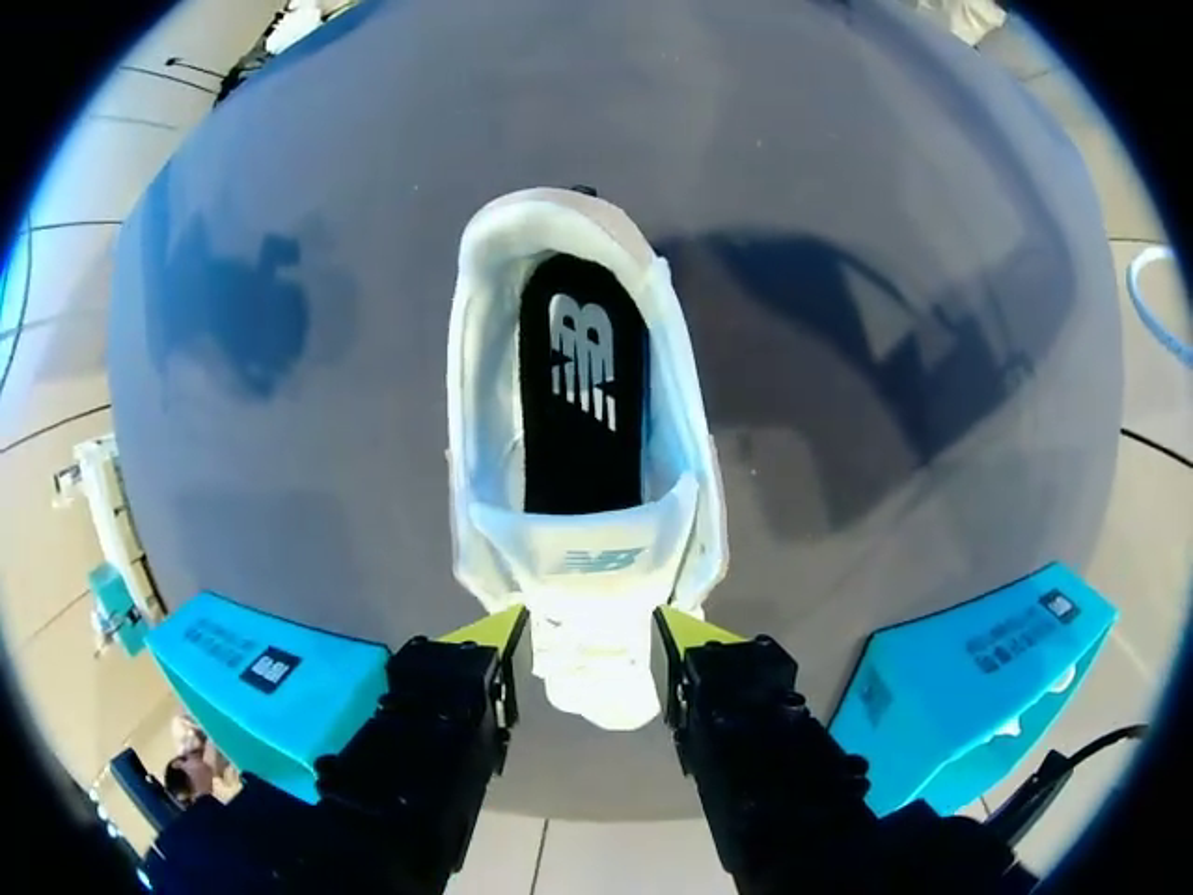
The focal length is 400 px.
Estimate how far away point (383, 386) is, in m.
0.221
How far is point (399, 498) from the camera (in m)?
0.240
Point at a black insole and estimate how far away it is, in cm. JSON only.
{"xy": [582, 381], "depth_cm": 16.9}
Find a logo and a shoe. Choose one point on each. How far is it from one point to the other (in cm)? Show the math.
Logo: at (582, 330), depth: about 16.2 cm
Shoe: at (582, 455), depth: about 17.8 cm
Gap in the image plane: about 5.3 cm
Depth gap = 17.8 - 16.2 = 1.6 cm
Distance = sqrt(gap in the image plane^2 + depth gap^2) = sqrt(5.3^2 + 1.6^2) = 5.5 cm
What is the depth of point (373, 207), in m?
0.189
